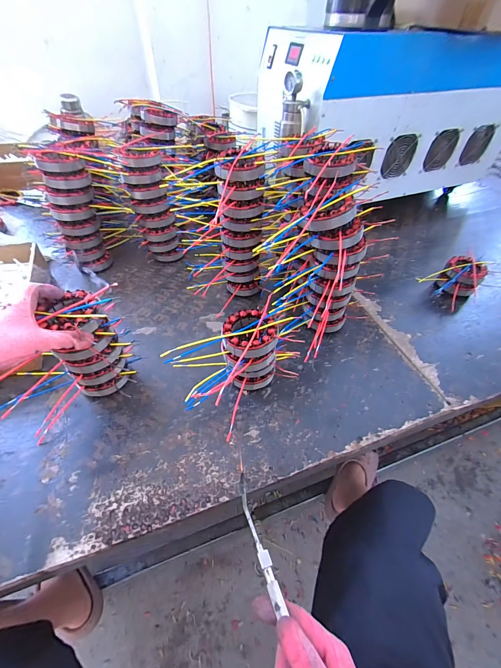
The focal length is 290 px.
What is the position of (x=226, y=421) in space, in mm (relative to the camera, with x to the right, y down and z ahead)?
(-39, 144, 468)

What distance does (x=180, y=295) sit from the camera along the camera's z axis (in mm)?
678

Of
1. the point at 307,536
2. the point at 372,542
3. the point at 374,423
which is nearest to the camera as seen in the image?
the point at 372,542

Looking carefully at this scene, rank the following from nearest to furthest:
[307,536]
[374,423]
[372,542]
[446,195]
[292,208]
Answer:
1. [372,542]
2. [374,423]
3. [292,208]
4. [307,536]
5. [446,195]

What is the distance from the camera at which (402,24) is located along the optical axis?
0.694 meters

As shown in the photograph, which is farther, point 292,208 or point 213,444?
point 292,208

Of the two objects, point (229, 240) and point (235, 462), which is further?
point (229, 240)

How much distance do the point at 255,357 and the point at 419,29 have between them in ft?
2.948

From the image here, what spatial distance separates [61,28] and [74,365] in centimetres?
186.5

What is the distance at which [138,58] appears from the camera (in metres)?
1.509

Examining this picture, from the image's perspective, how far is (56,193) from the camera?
583 millimetres

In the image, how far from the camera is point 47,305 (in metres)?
0.411

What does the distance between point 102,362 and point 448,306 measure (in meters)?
0.740

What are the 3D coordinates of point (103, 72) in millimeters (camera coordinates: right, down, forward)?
(-773, -1381, 1512)

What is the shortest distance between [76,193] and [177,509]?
635 millimetres

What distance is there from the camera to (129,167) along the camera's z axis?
60.1 centimetres

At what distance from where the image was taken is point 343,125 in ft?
2.336

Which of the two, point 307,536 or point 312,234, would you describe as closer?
point 312,234

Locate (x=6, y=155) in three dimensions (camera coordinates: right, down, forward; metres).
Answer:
(-0.882, -0.645, 1.036)

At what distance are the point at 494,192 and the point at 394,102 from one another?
0.753 m

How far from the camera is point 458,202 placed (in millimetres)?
1072

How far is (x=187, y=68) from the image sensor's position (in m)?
1.197

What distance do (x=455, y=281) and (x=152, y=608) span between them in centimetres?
109.2
